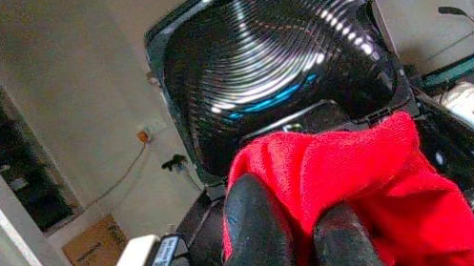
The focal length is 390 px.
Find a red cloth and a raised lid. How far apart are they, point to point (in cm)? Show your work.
Red cloth: pixel (391, 181), depth ~ 9.7 cm
Raised lid: pixel (285, 47), depth ~ 74.3 cm
Difference in the image plane ~ 26.6 cm
Depth difference = 74.3 - 9.7 = 64.6 cm
Distance = sqrt(difference in the image plane**2 + depth difference**2) = sqrt(26.6**2 + 64.6**2) = 69.9 cm
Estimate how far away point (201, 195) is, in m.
0.897
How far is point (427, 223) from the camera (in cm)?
10.7
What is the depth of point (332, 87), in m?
0.746
